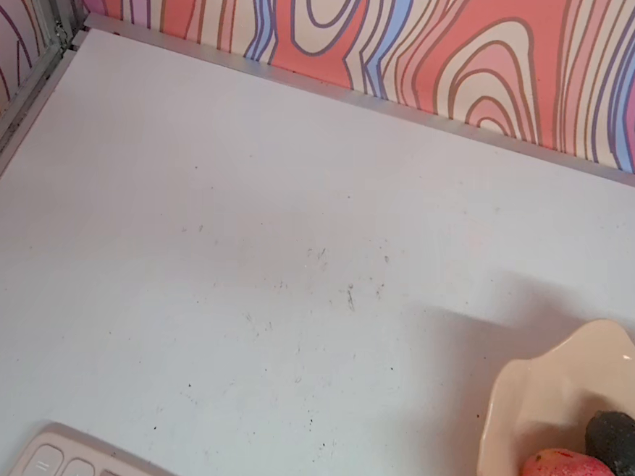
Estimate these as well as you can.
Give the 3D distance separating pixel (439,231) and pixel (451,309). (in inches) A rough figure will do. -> approx. 3in
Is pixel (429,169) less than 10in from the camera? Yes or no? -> no
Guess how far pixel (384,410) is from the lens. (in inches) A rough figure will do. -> approx. 15in
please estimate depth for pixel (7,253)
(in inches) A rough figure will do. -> approx. 14in
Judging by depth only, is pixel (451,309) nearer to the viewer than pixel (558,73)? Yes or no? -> yes
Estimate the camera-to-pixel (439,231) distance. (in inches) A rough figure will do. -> approx. 18in
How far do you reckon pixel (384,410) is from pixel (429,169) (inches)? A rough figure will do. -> approx. 9in
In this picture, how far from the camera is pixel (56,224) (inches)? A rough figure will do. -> approx. 15in
